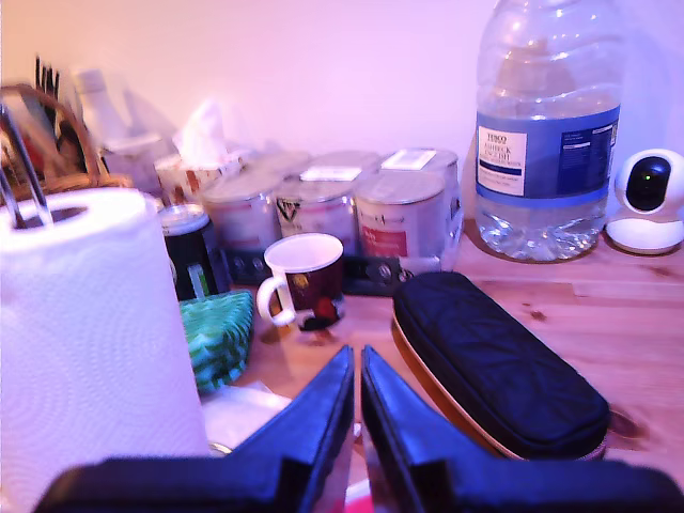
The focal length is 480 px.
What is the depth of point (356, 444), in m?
0.37
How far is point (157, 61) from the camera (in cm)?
72.9
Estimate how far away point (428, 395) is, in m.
0.41
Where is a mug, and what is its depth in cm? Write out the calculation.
Position in the image: (305, 262)
Edge pixels: (300, 234), (300, 327)
Size in pixels = 327 − 234 = 93 px
True size ≈ 10.2 cm
Distance from the camera = focal length × true size / size in pixels = 480 × 10.2 / 93 = 52.6 cm
